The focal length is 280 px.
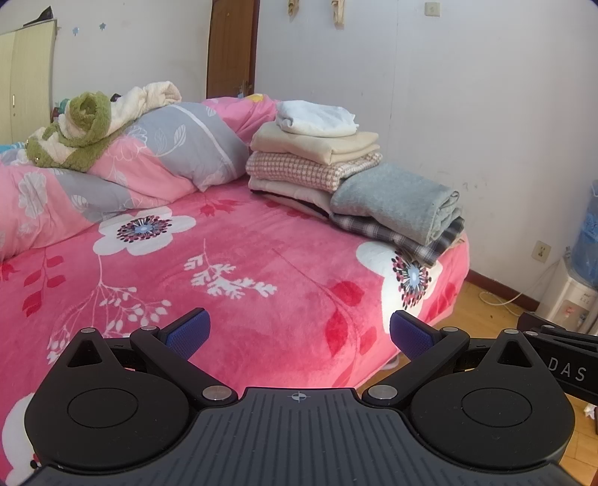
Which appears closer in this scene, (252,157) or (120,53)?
(252,157)

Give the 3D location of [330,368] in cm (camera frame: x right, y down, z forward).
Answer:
(4.0, 15.9, 34.1)

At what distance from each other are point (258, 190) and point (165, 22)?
2.591 m

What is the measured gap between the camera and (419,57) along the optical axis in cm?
111.2

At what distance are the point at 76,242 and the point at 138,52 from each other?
2.455 m

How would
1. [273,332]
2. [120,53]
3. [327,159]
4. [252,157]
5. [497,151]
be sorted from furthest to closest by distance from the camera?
1. [120,53]
2. [497,151]
3. [252,157]
4. [327,159]
5. [273,332]

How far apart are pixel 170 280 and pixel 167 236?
178 mm

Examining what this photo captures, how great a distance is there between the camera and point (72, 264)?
0.435 metres

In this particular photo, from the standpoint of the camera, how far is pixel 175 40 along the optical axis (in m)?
2.019

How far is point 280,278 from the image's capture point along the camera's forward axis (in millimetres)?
432

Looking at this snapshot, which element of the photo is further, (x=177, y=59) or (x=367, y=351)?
(x=177, y=59)

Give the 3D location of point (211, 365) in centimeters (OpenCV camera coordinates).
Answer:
(-9.7, 13.1, 27.9)

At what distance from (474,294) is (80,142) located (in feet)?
5.487

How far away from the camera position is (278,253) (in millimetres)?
502

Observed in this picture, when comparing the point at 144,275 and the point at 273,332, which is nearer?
the point at 273,332

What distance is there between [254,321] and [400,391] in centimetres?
30.2

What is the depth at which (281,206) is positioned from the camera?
730 millimetres

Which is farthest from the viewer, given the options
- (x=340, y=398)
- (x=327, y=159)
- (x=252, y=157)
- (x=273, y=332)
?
(x=252, y=157)

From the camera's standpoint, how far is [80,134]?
45.6 cm

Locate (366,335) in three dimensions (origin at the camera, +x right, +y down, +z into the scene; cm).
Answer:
(9.9, 13.2, 39.5)

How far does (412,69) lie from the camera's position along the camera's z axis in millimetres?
1168

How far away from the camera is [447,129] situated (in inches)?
45.97

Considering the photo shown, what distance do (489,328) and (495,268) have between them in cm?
35.5
